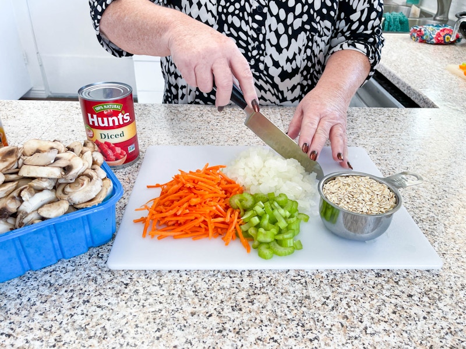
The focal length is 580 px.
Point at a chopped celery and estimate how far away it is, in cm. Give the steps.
Location: (270, 223)
Endpoints: (235, 195), (302, 248)
Apparent size = sqrt((302 - 235)^2 + (248 - 195)^2) = 85 px
True size ≈ 10.0 cm
Distance from the camera = focal length * true size / apparent size = 580 * 10.0 / 85 = 68.2 cm
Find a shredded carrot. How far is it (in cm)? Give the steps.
Location: (194, 207)
Endpoints: (136, 210), (239, 210)
Apparent size = 239 - 136 = 103 px
True size ≈ 12.4 cm
Distance from the camera = focal length * true size / apparent size = 580 * 12.4 / 103 = 69.8 cm
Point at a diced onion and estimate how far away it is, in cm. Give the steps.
Location: (274, 175)
Endpoints: (233, 160), (317, 193)
Apparent size = sqrt((317 - 233)^2 + (193 - 160)^2) = 90 px
True size ≈ 11.8 cm
Distance from the camera = focal length * true size / apparent size = 580 * 11.8 / 90 = 76.0 cm
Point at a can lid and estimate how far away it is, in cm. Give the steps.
Location: (104, 91)
Endpoints: (77, 92), (131, 89)
Apparent size = sqrt((131 - 77)^2 + (92 - 89)^2) = 54 px
True size ≈ 7.3 cm
Distance from the camera = focal length * true size / apparent size = 580 * 7.3 / 54 = 78.4 cm
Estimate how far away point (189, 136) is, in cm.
92.5
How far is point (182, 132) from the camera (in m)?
0.94
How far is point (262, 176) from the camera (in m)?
0.76
